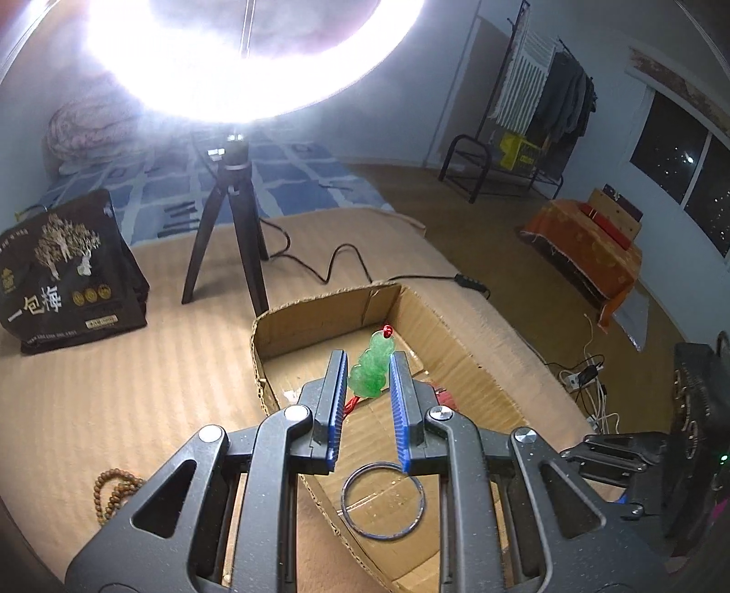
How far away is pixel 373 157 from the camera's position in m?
1.751

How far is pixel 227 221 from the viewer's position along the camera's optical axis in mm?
435

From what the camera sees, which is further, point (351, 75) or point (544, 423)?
point (544, 423)

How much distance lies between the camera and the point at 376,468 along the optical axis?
8.01 inches

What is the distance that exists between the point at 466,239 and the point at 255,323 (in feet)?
4.050

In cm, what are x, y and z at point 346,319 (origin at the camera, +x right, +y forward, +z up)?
(-2.0, 29.2, -3.3)

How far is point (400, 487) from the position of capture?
192 mm

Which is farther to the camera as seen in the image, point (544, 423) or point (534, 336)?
point (534, 336)

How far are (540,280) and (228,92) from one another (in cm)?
139.8

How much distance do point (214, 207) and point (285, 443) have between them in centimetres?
23.7

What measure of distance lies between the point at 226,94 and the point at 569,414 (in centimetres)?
51.6

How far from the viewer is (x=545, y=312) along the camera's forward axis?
99.6cm

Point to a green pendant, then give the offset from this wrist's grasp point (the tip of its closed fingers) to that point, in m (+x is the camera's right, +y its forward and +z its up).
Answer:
(372, 370), offset (0.003, -0.009, -0.002)

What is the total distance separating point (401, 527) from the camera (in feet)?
0.539

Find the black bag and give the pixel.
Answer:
(64, 273)

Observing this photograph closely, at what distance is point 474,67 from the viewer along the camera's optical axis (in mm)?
1466

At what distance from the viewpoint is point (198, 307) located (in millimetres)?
288

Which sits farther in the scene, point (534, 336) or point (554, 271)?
point (554, 271)

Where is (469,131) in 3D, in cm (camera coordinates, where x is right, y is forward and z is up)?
(83.7, 190.9, 125.8)
